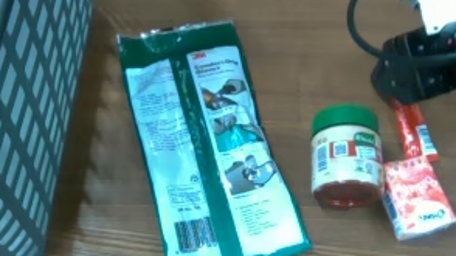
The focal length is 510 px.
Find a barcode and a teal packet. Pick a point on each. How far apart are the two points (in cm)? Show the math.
Barcode: pixel (196, 233), depth ≈ 47.3 cm
Teal packet: pixel (227, 207), depth ≈ 48.7 cm
Offset in the image plane ≈ 3.7 cm
Depth offset = 48.7 - 47.3 = 1.4 cm
Total distance = sqrt(offset in the image plane^2 + depth offset^2) = sqrt(3.7^2 + 1.4^2) = 4.0 cm
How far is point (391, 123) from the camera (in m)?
0.553
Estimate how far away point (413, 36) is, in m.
0.460
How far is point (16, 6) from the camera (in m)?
0.285
